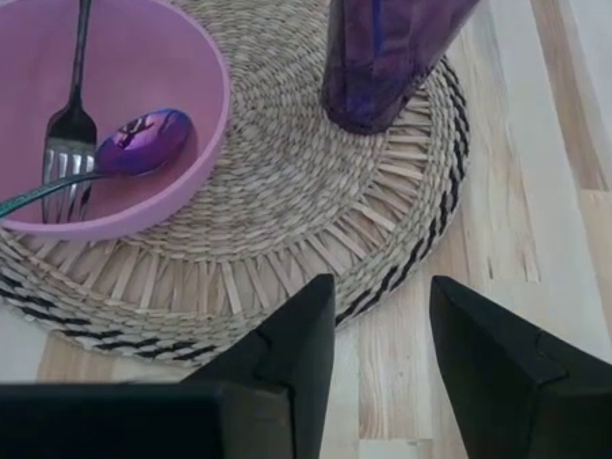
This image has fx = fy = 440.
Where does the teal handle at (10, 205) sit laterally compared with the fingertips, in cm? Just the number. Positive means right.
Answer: -16.1
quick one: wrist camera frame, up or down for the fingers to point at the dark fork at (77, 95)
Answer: up
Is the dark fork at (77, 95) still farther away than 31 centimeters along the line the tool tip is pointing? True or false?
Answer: false
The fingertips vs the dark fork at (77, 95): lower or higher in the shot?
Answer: lower
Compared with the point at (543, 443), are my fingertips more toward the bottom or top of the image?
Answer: top
